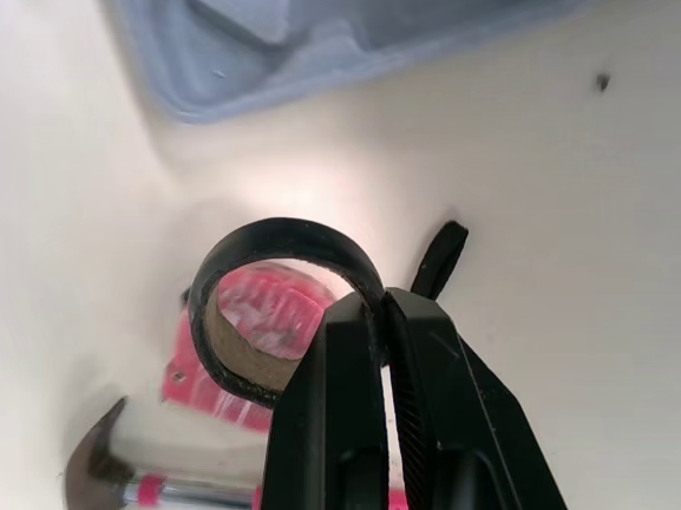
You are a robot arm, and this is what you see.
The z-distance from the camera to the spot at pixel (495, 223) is 13.4 cm.
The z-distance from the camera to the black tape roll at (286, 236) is 7.7 cm.
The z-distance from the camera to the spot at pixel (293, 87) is 12.7 cm.
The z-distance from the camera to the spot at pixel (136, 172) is 14.3 cm.
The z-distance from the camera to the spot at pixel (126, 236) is 15.1 cm.
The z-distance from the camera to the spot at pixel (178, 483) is 17.6 cm.
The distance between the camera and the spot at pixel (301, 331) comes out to 13.8 cm.
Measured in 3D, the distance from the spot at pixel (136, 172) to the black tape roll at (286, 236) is 8.8 cm.
